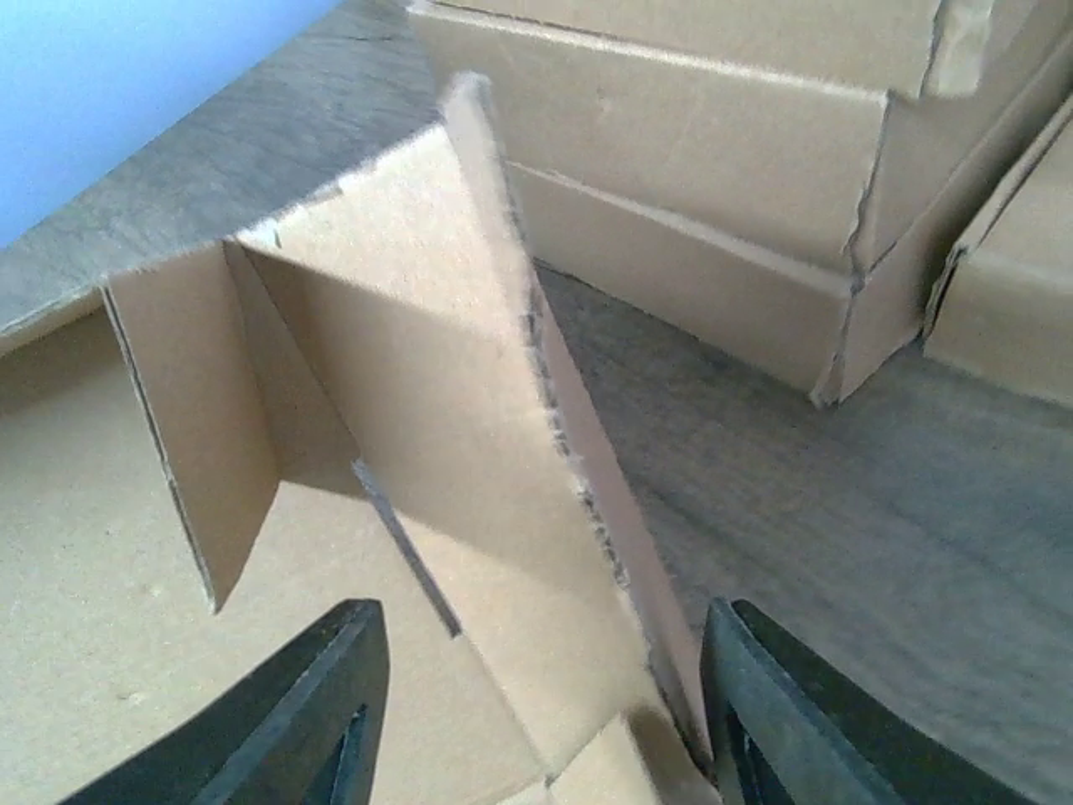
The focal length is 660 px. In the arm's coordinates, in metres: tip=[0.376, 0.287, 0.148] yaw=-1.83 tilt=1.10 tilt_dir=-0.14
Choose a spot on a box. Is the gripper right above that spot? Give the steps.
Box: pixel (914, 49)
Spot straight below the gripper: (644, 770)
Error right in the image ≈ 0.087 m
Error up in the image ≈ 0.118 m
Image right, in the arm's axes = (cos(yaw), sin(yaw)) = (cos(-1.83), sin(-1.83)) = (-0.256, -0.967)
Image up, in the arm's axes = (-sin(yaw), cos(yaw)) = (0.967, -0.256)
Move = error right * image right + error up * image up = 0.087 * (-0.256, -0.967) + 0.118 * (0.967, -0.256) = (0.092, -0.114) m
Target = tip + move = (0.376, 0.287) + (0.092, -0.114) = (0.468, 0.173) m
Distance to move = sqrt(0.092^2 + (-0.114)^2) = 0.146 m
Lined up (within 0.02 m)? 0.146 >= 0.02, so no
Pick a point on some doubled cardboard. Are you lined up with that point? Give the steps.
Doubled cardboard: pixel (817, 327)
Spot straight below the gripper: (644, 770)
Error right in the image ≈ 0.076 m
Error up in the image ≈ 0.125 m
Image right, in the arm's axes = (cos(yaw), sin(yaw)) = (cos(-1.83), sin(-1.83)) = (-0.256, -0.967)
Image up, in the arm's axes = (-sin(yaw), cos(yaw)) = (0.967, -0.256)
Move = error right * image right + error up * image up = 0.076 * (-0.256, -0.967) + 0.125 * (0.967, -0.256) = (0.101, -0.105) m
Target = tip + move = (0.376, 0.287) + (0.101, -0.105) = (0.477, 0.182) m
Distance to move = sqrt(0.101^2 + (-0.105)^2) = 0.146 m
Lined up (within 0.02 m)? 0.146 >= 0.02, so no
